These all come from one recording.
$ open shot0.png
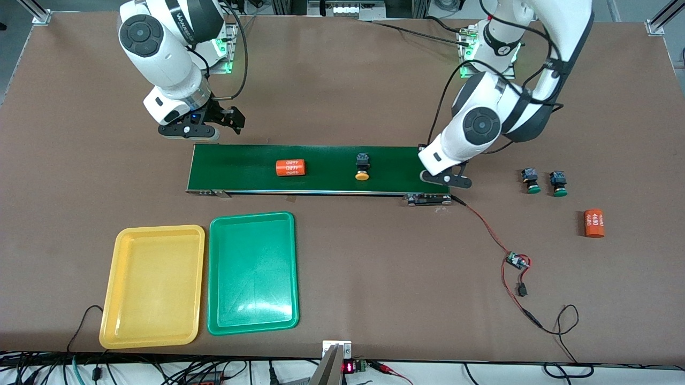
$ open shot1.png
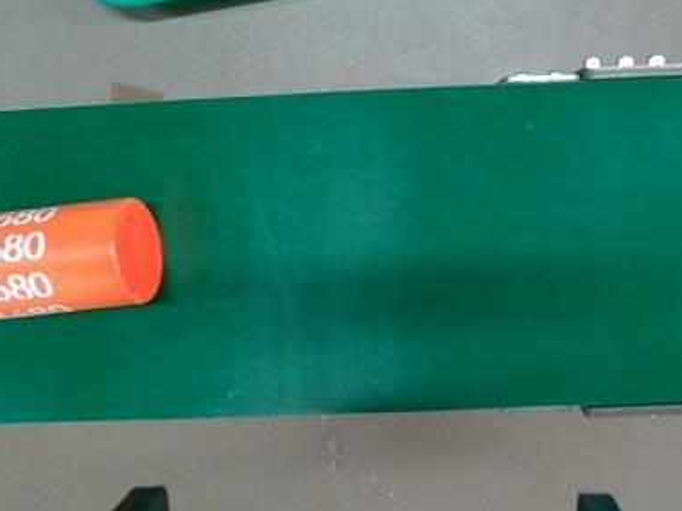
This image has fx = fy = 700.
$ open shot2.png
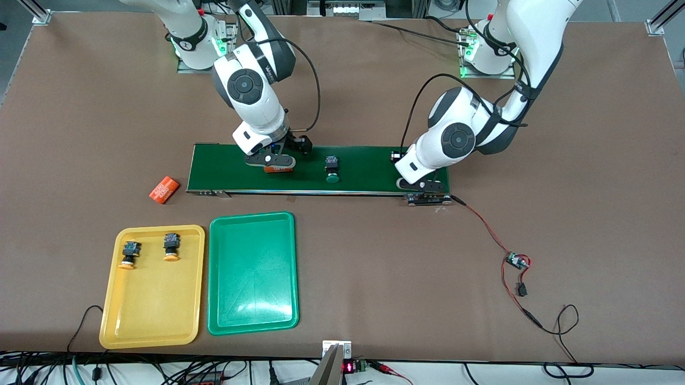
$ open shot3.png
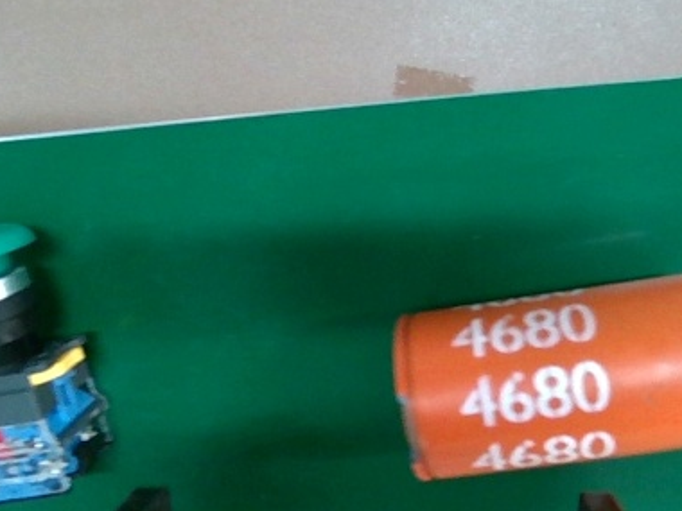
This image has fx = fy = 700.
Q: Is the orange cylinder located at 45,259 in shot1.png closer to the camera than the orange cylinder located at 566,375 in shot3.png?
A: No
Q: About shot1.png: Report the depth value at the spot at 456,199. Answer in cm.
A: 30.3
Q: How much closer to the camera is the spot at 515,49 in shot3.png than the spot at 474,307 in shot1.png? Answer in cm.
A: 5.9
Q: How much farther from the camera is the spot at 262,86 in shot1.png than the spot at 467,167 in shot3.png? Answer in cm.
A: 18.8
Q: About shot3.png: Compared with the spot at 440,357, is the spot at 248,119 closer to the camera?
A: No
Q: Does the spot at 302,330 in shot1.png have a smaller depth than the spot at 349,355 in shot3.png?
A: No
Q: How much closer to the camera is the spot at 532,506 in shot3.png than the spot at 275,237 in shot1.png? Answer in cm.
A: 11.3
